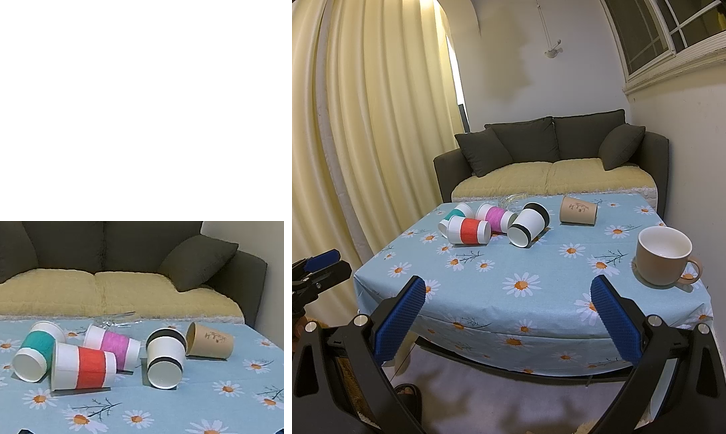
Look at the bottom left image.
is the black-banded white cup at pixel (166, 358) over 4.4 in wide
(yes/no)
no
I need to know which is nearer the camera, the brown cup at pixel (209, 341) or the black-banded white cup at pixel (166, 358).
The black-banded white cup is the nearer one.
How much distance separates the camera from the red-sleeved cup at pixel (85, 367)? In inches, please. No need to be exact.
I'd estimate 16 in.
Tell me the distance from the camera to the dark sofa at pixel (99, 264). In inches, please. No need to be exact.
Somewhere near 57 in.
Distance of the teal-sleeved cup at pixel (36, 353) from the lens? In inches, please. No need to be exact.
Around 16 in.
